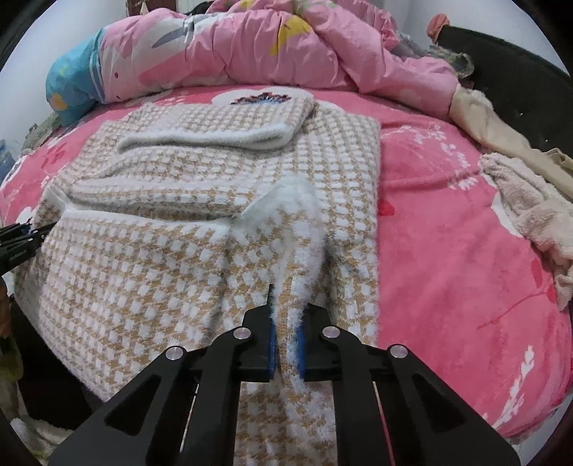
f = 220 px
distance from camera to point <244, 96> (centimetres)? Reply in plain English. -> Looks like 36.3 cm.
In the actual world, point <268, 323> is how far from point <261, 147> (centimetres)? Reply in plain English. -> It's about 17.1 cm.
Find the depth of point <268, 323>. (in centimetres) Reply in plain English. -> About 8.8 cm.
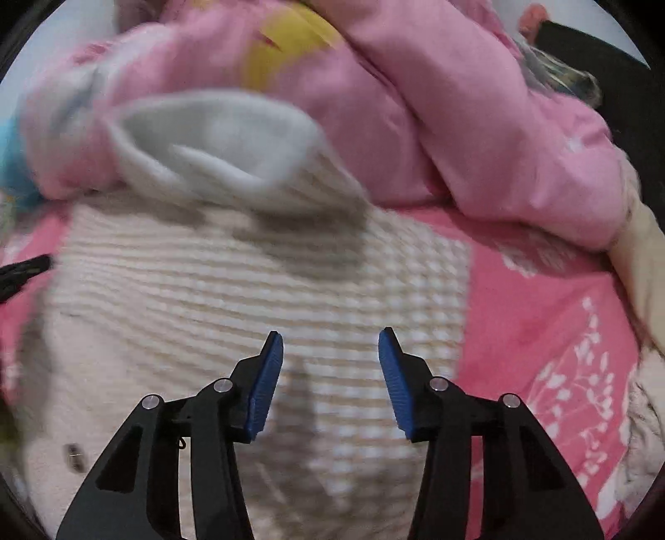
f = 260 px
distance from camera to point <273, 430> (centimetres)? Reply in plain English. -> Looks like 12.4 cm.
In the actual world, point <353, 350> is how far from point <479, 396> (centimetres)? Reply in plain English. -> It's about 8.8 cm.
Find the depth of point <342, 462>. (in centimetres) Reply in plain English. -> About 11.0 cm.
